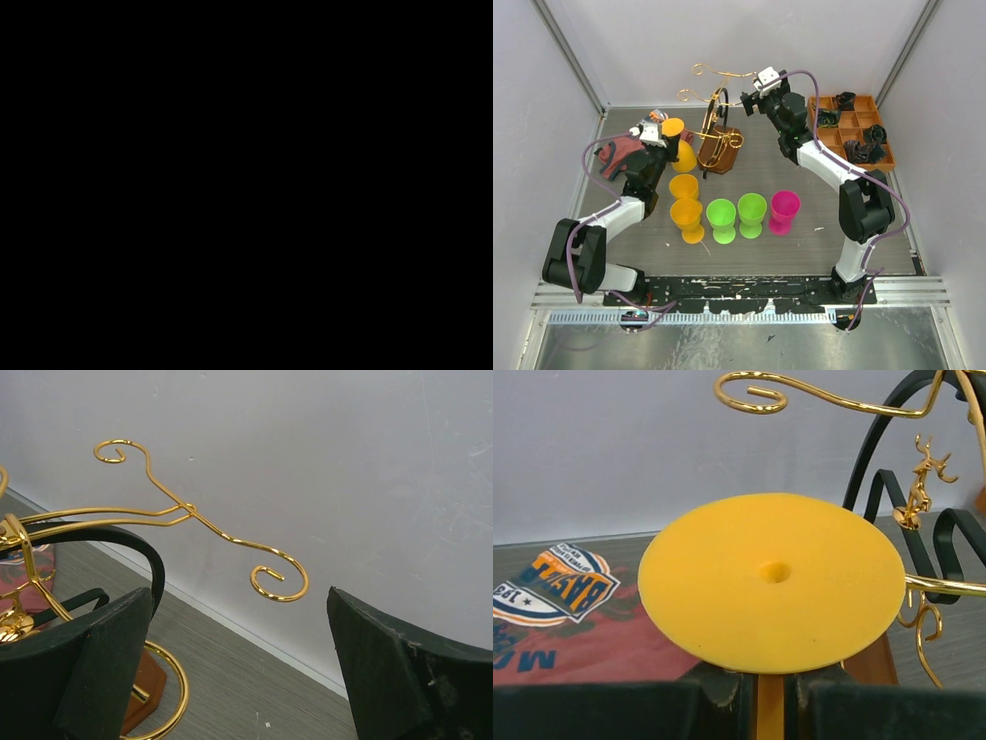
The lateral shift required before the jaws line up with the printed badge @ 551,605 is 22.9 cm to the left.
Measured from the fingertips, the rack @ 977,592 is 8.2 cm away.
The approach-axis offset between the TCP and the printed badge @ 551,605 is 14.3 cm.
